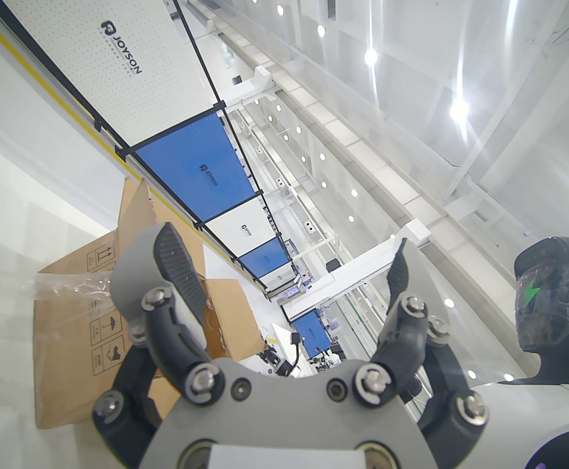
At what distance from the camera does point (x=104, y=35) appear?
1.563 m.
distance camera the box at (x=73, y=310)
0.304 m.
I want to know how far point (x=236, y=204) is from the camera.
3.687 m.
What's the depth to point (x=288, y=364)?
0.758 m.
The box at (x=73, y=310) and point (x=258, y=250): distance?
4.784 m.
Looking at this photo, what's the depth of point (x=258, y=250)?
5.073 m.
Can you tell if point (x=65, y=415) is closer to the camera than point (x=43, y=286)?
Yes.
